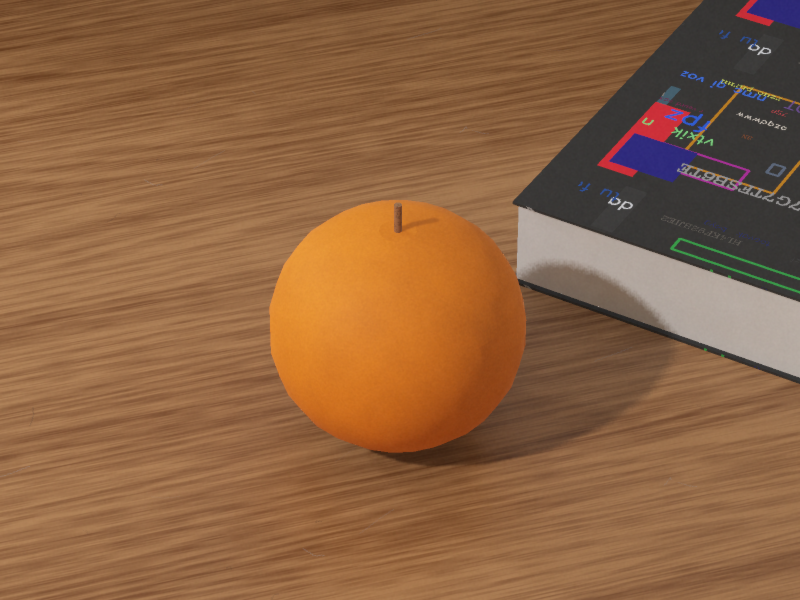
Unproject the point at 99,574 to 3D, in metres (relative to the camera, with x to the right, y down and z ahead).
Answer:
(-0.094, 0.086, 0.979)

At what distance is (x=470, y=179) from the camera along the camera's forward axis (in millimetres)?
1147

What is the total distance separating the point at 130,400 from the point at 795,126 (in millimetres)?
258

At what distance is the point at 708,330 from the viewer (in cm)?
106.5

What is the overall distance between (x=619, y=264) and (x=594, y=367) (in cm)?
3.7

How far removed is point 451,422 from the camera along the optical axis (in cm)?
99.4

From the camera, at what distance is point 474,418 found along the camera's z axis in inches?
39.37

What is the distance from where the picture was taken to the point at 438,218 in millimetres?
1001

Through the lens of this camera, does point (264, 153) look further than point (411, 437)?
Yes

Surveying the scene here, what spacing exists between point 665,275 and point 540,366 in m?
0.052

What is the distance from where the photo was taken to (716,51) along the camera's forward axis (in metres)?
1.151

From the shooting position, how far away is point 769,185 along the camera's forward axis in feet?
3.559

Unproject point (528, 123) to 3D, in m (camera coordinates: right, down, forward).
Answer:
(0.048, -0.066, 1.175)

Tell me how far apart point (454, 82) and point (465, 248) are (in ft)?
0.704

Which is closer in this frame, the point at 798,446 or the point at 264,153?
the point at 798,446

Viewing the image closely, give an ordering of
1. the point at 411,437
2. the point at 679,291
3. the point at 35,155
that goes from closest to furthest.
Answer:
1. the point at 411,437
2. the point at 679,291
3. the point at 35,155

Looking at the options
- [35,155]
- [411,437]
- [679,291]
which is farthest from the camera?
[35,155]

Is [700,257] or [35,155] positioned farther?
[35,155]

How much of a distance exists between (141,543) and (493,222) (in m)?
0.207

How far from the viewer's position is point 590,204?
1.076 m

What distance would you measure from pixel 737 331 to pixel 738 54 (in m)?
0.136

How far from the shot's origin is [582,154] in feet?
3.606

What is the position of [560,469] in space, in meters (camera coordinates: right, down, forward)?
(0.052, 0.055, 1.019)
